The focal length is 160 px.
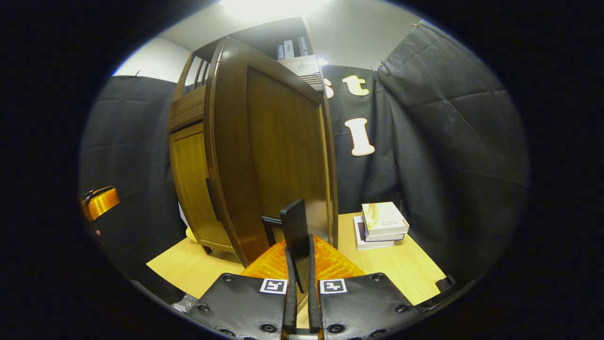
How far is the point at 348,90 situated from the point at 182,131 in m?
1.22

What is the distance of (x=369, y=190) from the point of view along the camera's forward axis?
1068mm

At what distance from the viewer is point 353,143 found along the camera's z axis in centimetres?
104.7

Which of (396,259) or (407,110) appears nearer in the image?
(396,259)

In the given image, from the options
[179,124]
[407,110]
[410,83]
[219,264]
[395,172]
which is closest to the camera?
[179,124]

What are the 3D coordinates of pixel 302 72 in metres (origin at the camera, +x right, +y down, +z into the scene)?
(-0.002, -0.294, 0.308)

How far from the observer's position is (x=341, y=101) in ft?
3.48

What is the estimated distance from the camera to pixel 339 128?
1.05 m

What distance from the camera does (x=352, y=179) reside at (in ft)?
3.50

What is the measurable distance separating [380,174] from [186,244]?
139.9 centimetres

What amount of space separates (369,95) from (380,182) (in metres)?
0.82

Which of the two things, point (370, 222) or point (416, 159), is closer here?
point (370, 222)

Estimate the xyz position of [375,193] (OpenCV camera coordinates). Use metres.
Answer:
(0.556, 0.170, 1.054)

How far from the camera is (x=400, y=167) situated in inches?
35.95

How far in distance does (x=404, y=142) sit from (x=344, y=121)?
0.48 meters

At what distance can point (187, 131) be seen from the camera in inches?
14.85

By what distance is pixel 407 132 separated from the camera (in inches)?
32.09

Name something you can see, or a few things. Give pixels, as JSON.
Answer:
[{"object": "tabletop", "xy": [406, 274]}]
